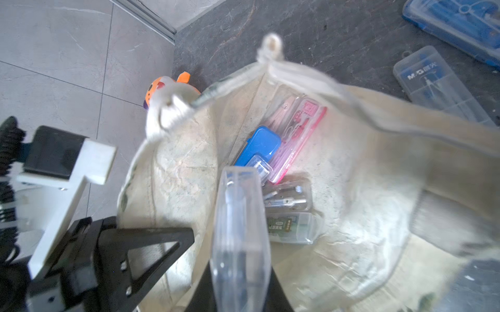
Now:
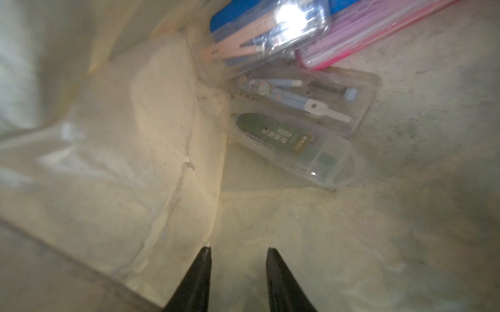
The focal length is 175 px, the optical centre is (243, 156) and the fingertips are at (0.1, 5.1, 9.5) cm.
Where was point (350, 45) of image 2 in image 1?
[285, 167]
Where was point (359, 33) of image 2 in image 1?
[286, 161]
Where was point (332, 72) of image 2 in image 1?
[286, 181]
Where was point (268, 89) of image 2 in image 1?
[263, 202]
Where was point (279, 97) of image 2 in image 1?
[270, 204]
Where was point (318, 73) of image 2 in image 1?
[281, 184]
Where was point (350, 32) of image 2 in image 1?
[282, 162]
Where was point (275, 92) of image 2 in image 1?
[267, 202]
